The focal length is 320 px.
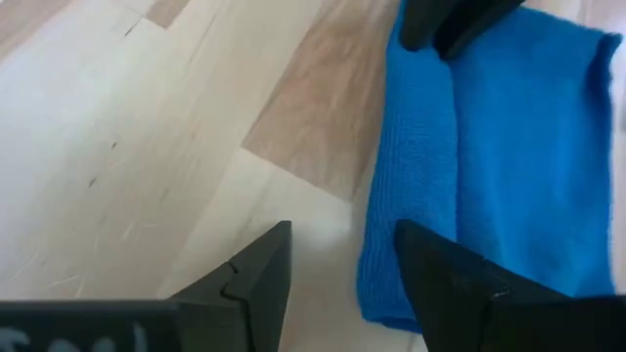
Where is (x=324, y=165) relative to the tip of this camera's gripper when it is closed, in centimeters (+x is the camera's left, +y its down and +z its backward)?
(0.7, -2.4, -1.3)

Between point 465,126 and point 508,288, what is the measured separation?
0.091 meters

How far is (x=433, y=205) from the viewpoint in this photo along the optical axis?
0.385ft

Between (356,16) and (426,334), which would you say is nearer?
(426,334)

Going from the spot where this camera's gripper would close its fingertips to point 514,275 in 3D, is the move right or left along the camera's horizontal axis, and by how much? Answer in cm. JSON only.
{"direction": "right", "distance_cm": 3.2}

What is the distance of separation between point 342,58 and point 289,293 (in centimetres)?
9.7

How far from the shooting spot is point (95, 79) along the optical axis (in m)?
0.106

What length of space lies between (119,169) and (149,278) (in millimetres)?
36

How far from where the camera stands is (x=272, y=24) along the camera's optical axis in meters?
0.130

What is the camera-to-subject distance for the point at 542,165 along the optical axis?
140 mm

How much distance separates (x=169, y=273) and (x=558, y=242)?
0.150m

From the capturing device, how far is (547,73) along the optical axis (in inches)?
6.09

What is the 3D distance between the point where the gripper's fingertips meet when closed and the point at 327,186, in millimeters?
20

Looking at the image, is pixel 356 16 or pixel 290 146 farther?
pixel 356 16

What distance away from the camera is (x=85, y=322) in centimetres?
3.6

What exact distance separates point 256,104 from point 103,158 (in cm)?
5.4

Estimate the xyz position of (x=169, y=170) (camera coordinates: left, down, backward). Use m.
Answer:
(0.048, -0.003, -0.106)

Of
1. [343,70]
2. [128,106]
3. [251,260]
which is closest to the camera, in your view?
[251,260]

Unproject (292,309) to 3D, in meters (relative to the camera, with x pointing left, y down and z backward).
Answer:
(0.007, 0.044, -0.106)

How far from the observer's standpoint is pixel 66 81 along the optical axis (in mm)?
103

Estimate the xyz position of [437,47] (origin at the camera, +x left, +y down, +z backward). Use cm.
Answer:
(-5.5, -5.8, -14.1)

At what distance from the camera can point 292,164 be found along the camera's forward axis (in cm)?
11.9

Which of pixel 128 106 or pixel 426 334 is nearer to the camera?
pixel 426 334

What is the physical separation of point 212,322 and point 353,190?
8.6cm

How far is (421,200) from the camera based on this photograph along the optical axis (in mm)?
117

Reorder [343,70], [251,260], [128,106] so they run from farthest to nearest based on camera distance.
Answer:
[343,70] → [128,106] → [251,260]

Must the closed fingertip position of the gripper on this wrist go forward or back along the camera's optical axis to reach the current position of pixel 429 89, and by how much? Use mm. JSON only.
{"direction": "forward", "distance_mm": 24}
